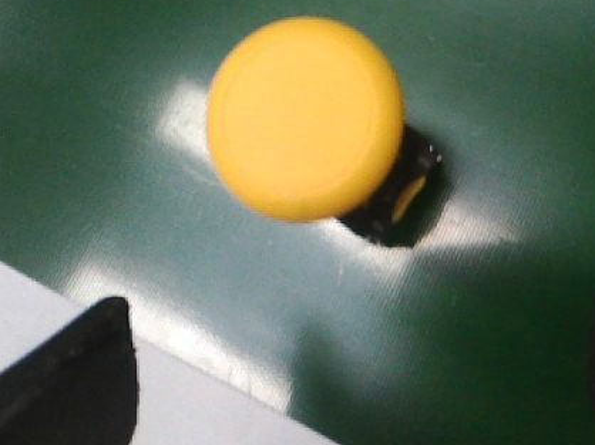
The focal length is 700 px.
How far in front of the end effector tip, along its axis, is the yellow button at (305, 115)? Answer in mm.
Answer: 17 millimeters
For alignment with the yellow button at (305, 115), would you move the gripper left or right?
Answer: left
